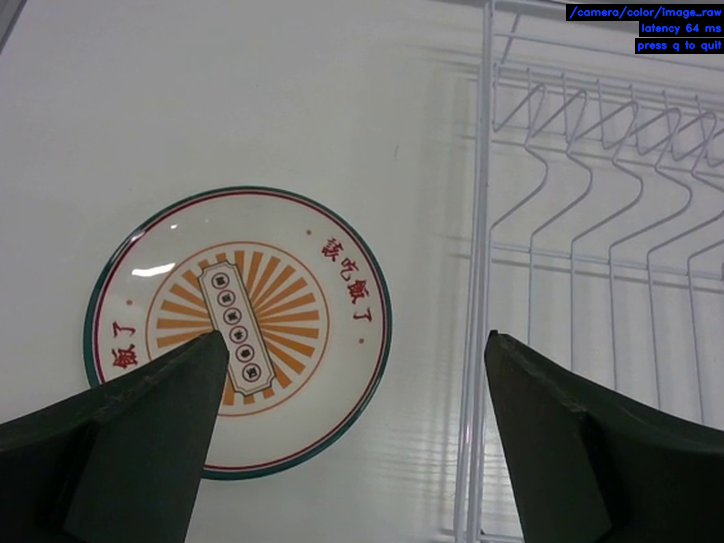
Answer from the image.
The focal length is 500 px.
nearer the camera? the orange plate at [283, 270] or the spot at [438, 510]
the spot at [438, 510]
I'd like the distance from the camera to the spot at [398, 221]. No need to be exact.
0.40 m
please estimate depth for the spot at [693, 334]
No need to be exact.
0.37 m
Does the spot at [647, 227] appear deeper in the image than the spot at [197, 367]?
yes
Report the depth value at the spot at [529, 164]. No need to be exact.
0.43 m
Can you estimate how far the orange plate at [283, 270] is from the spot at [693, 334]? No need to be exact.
0.31 m
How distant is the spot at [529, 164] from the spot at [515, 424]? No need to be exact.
0.35 m
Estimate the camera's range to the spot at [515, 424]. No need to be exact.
0.12 m
